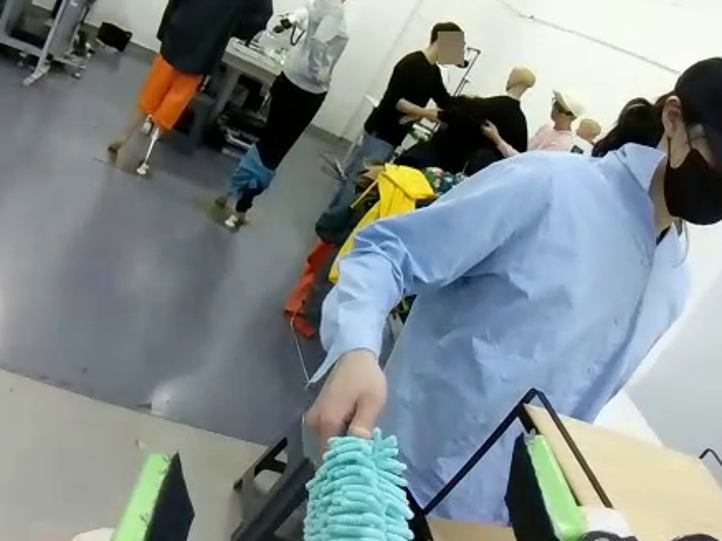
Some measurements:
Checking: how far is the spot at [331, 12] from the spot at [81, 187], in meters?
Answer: roughly 1.636 meters
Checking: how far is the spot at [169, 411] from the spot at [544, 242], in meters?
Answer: roughly 1.658 meters
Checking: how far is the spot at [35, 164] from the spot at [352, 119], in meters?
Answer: roughly 4.130 meters
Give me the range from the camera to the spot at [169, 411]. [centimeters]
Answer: roughly 200.1 centimeters
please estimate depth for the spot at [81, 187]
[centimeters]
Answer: roughly 295.1 centimeters
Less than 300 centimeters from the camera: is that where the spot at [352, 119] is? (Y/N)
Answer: N
